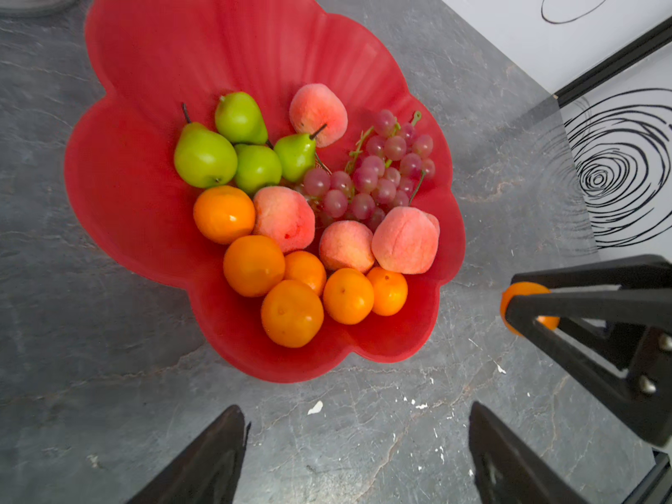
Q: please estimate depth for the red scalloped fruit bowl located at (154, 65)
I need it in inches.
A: The depth is 6.2 inches.
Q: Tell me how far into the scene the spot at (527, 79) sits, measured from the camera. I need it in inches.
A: Close to 22.0 inches.
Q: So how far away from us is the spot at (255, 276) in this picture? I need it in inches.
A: Somewhere near 6.0 inches.
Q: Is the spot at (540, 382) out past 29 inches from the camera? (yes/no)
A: No.
